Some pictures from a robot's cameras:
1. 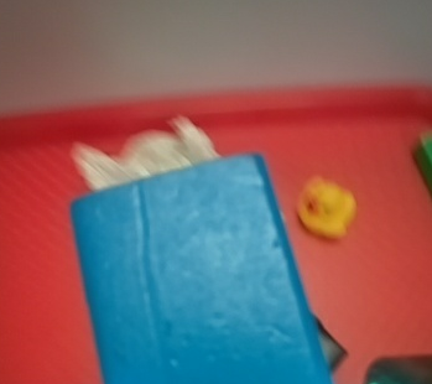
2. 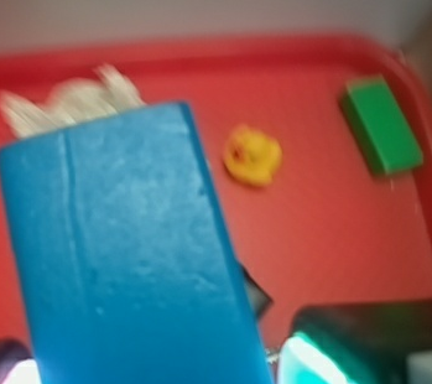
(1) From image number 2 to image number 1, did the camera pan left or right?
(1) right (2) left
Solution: (2) left
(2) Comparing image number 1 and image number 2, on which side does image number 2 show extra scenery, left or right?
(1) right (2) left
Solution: (1) right
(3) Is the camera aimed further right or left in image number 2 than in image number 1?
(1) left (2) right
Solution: (2) right
